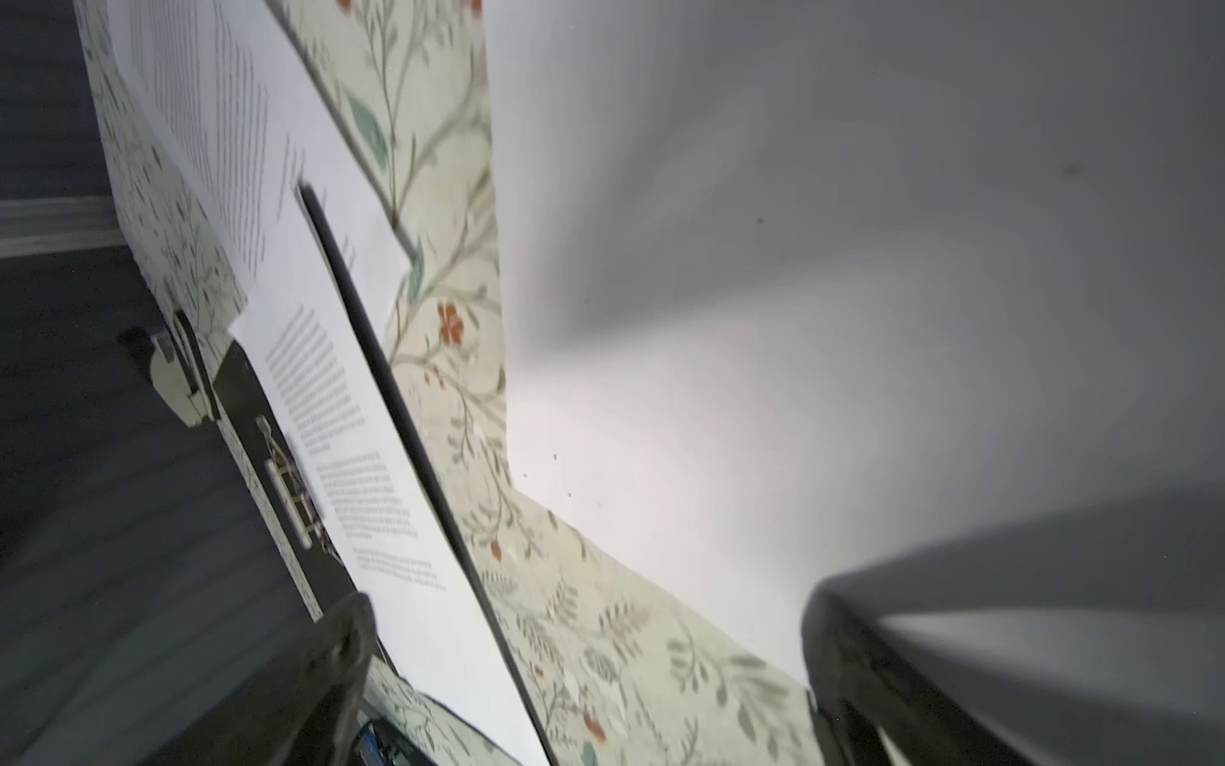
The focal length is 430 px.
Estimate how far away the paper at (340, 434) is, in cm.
25.4
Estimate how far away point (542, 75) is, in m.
0.095
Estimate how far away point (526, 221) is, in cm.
11.2
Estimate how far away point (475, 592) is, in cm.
21.1
